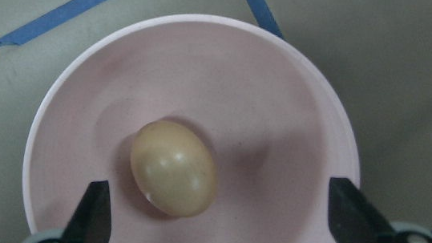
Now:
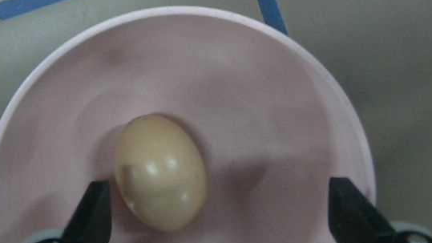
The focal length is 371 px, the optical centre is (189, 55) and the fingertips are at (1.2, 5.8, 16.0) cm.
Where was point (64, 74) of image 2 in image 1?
[76, 88]
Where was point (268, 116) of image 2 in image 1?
[265, 99]
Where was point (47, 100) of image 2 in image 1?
[66, 112]
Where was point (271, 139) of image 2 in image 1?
[270, 118]
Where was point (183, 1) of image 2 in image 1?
[175, 5]
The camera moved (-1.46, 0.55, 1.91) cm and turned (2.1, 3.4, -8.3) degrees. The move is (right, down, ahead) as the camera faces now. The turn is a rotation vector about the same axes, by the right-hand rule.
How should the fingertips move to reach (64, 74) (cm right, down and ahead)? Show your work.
Same point in image 1: (76, 88)
Lens distortion: small
Corrected for the turn = (76, 88) rotated by (-2.1, -3.4, 8.3) degrees = (46, 84)
Parallax in x = 46 − 64 = -18 px
Pixels from centre = 46 − 189 = -143 px
Depth = (focal length × move right − pixels from centre × move ahead) / parallax = (371 × (-1.46) − (-143) × 1.91) / (-18) = (-541.66 − (-273.13)) / (-18) = -268.53 / (-18) = 14.9 cm
Right of the camera = (x − centre x) × depth / focal length = (64 − 189) × 14.9 / 371 = -5.0 cm
Down from the camera = (y − centre y) × depth / focal length = (74 − 55) × 14.9 / 371 = 0.8 cm
From the fingertips = (right, down, depth) − fingertips = (-5.0, 0.8, 14.9) − (1.2, 5.8, 16.0) = (-6.2, -5.0, -1.1) cm
Would the fingertips close on that exact spot? no
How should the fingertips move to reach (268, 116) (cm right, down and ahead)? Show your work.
Same point in image 1: (265, 99)
Lens distortion: small
Corrected for the turn = (265, 99) rotated by (-2.1, -3.4, 8.3) degrees = (235, 121)
Parallax in x = 235 − 268 = -33 px
Pixels from centre = 235 − 189 = 46 px
Depth = (focal length × move right − pixels from centre × move ahead) / parallax = (371 × (-1.46) − 46 × 1.91) / (-33) = (-541.66 − 87.86) / (-33) = -629.52 / (-33) = 19.1 cm
Right of the camera = (x − centre x) × depth / focal length = (268 − 189) × 19.1 / 371 = 4.1 cm
Down from the camera = (y − centre y) × depth / focal length = (116 − 55) × 19.1 / 371 = 3.1 cm
From the fingertips = (right, down, depth) − fingertips = (4.1, 3.1, 19.1) − (1.2, 5.8, 16.0) = (2.9, -2.7, 3.1) cm
Would the fingertips close on that exact spot? no
